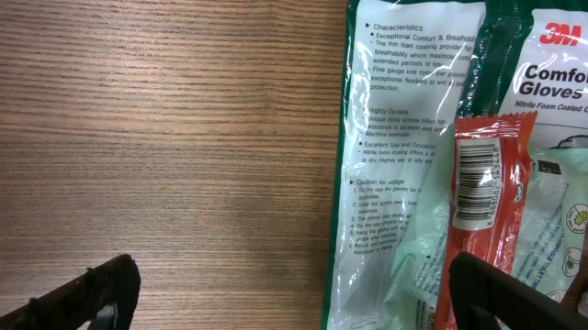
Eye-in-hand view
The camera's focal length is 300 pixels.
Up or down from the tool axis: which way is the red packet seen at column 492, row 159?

Up

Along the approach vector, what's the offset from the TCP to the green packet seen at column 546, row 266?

0.024 m

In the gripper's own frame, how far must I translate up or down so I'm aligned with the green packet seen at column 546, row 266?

0.022 m down

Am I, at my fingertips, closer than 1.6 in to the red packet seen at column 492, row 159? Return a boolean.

False

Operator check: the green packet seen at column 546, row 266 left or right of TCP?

Right

